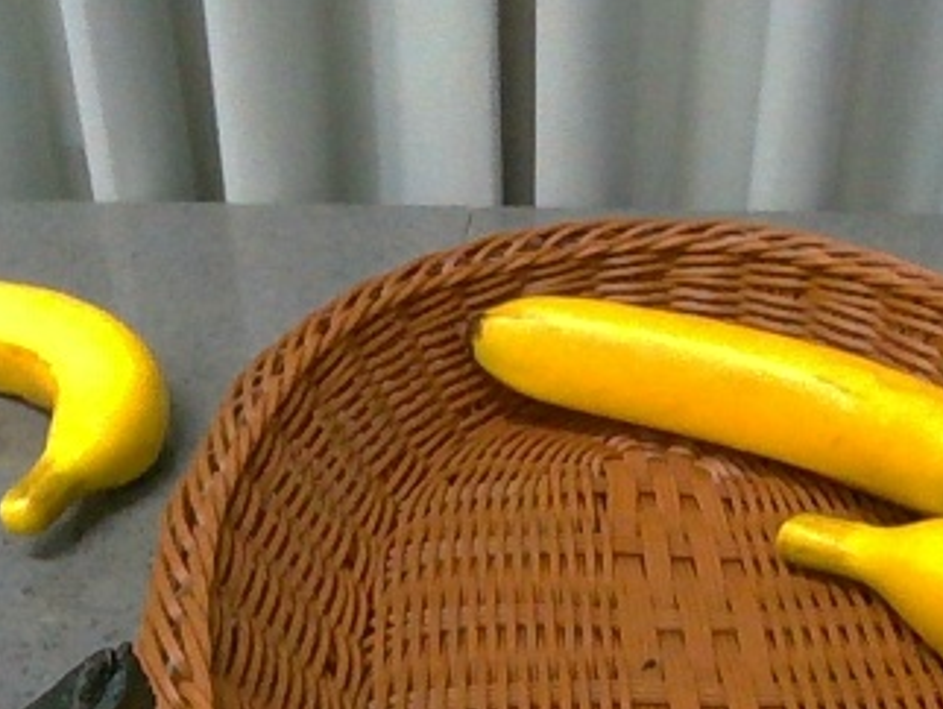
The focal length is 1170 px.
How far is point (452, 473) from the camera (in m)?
0.385
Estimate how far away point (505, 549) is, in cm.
35.2
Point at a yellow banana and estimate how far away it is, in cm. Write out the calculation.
Position in the image: (824, 408)
Edges: (742, 448), (777, 333)
Span in the image = sqrt((777 - 742)**2 + (448 - 333)**2) = 120 px
Real span ~ 3.9 cm
Distance = focal length * real span / span in the image = 1170 * 3.9 / 120 = 38.0 cm
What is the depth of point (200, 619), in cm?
24.4
